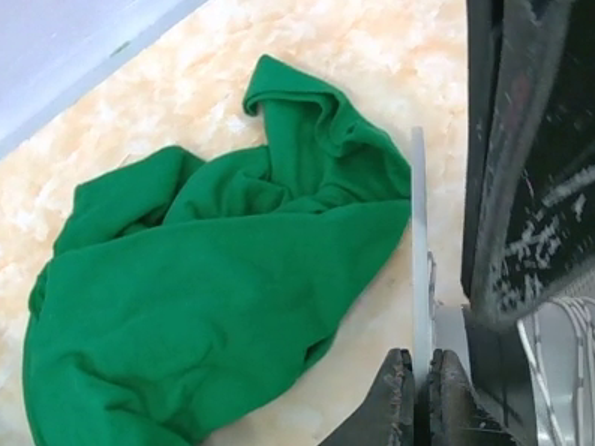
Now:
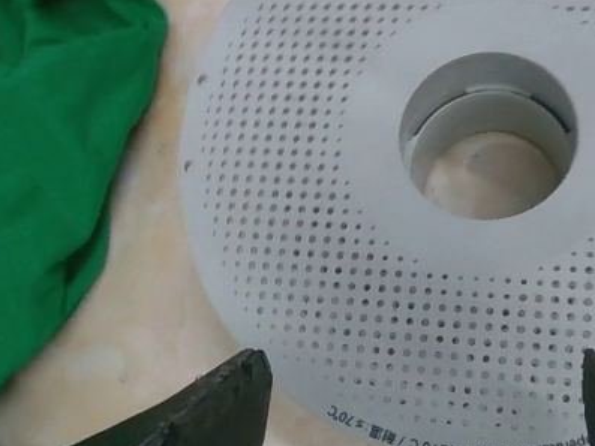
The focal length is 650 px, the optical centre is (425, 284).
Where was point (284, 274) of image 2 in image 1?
hidden
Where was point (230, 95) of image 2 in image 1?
hidden
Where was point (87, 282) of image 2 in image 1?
[314, 360]
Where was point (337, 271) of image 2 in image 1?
hidden
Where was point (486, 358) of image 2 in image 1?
out of view
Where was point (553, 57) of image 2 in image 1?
out of view
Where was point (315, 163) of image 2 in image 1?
hidden
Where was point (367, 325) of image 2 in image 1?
out of view
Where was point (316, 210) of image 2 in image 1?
hidden
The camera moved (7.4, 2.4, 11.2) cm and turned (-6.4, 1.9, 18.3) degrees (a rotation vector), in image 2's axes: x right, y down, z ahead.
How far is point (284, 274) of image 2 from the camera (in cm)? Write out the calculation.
Same point in image 1: hidden, so can't triangulate
Estimated depth ≈ 19.6 cm
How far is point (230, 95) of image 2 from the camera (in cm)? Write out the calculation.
Same point in image 1: hidden, so can't triangulate
Estimated depth ≈ 21.0 cm
